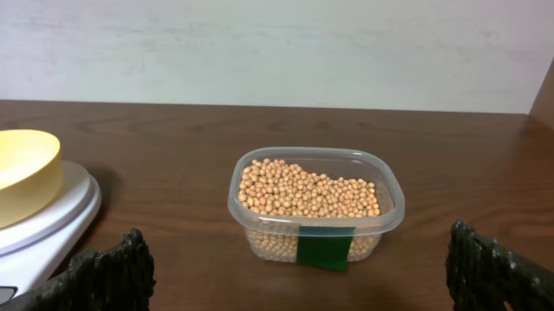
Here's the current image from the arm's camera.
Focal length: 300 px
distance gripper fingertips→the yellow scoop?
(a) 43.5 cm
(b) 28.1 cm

b

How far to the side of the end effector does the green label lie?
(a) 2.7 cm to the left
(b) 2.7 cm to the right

b

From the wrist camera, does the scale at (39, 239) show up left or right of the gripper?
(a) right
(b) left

b

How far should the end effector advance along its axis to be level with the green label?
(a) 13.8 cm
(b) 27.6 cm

a

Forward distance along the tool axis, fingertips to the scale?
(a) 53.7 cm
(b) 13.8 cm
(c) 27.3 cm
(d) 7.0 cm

b

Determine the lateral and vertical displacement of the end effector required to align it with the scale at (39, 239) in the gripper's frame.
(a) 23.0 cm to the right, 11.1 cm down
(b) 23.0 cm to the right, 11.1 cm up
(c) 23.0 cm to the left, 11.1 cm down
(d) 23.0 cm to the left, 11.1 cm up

c

